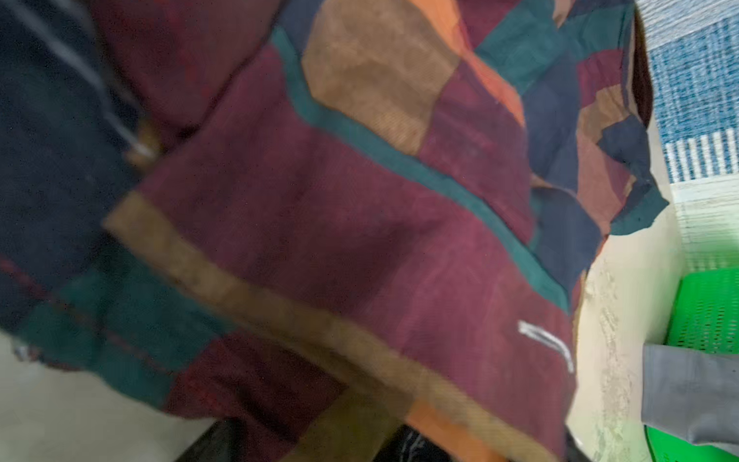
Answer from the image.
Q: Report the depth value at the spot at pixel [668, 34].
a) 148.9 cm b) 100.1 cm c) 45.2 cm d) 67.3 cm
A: c) 45.2 cm
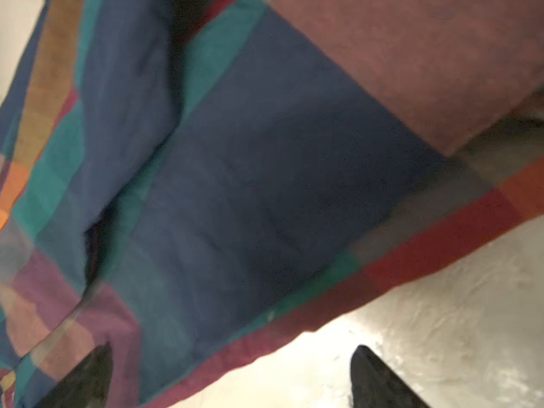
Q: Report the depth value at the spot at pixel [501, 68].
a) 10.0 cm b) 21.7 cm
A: a) 10.0 cm
